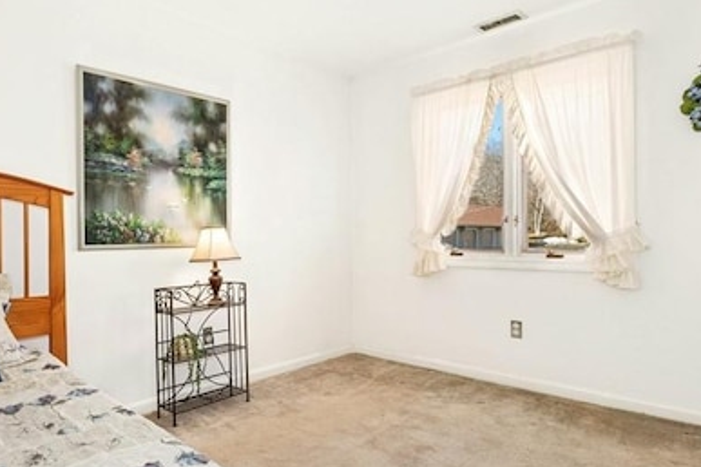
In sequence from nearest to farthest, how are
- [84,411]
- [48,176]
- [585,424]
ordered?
1. [84,411]
2. [48,176]
3. [585,424]

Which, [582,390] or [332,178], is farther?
[332,178]

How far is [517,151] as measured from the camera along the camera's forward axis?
143 inches

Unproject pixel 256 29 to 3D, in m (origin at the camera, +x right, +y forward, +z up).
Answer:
(-0.68, 3.43, 1.44)

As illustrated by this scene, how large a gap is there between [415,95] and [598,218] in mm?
1655

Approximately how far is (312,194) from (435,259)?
1141 millimetres

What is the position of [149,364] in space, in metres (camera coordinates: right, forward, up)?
(-1.26, 2.97, -0.81)

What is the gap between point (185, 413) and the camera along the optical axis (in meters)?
2.95

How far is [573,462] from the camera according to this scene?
2498 millimetres

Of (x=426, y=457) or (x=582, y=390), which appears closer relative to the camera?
(x=426, y=457)

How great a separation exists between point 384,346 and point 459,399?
42.2 inches

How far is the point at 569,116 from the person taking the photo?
334 cm

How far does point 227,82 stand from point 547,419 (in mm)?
2980

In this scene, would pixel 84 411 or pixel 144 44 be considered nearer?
pixel 84 411

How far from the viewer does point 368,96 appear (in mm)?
4459

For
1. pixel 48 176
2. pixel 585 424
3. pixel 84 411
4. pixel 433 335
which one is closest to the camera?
pixel 84 411

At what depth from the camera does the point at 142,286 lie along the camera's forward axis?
9.67 feet

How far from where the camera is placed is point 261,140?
374 centimetres

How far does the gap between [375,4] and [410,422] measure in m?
2.55

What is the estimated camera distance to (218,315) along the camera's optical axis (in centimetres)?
345

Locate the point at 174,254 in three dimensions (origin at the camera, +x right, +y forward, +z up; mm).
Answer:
(-1155, 3128, -135)

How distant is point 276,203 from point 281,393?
142 centimetres

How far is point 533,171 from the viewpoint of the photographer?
138 inches
